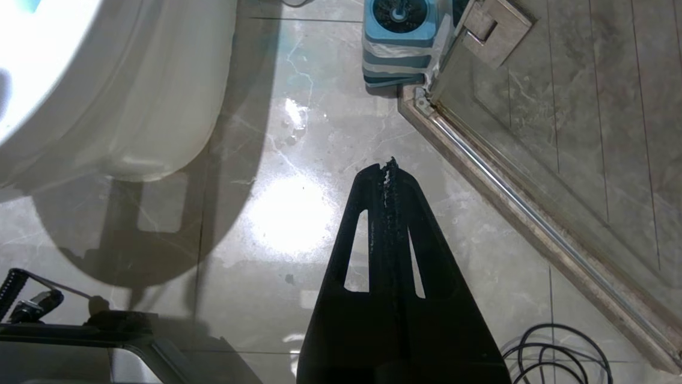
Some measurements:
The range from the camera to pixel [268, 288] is 62.0 centimetres.
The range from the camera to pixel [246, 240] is 63.7 centimetres.
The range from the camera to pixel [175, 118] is 53.6 centimetres.
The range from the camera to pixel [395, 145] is 67.1 centimetres.
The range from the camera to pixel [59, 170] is 31.7 centimetres.
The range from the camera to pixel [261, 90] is 69.4 centimetres.
